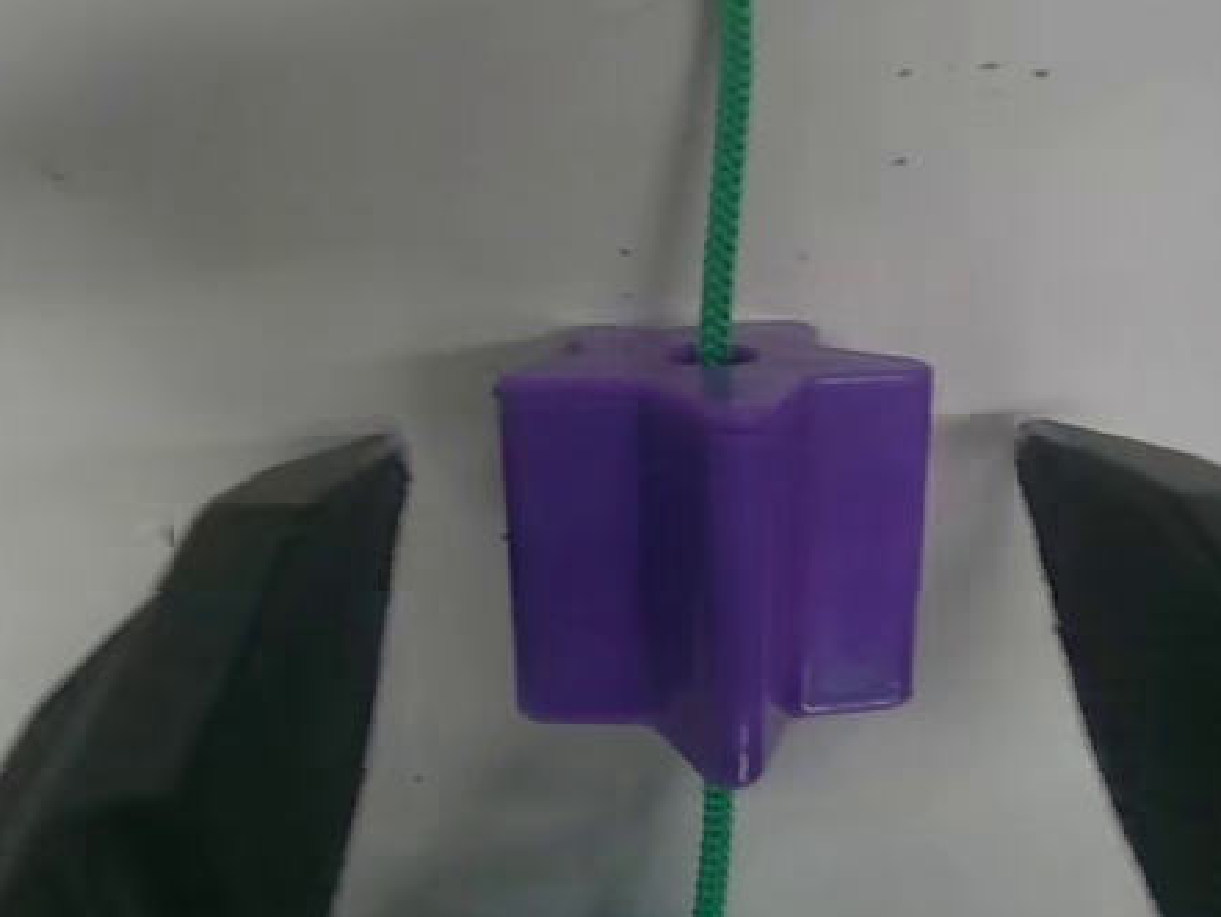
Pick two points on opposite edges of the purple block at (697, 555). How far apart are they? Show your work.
Real span ~ 3.5 cm
Edge pixels: (512, 559), (921, 551)
Span in the image = sqrt((921 - 512)**2 + (559 - 551)**2) = 409 px
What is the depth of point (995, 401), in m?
0.108
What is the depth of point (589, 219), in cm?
10.3
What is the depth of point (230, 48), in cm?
9.8
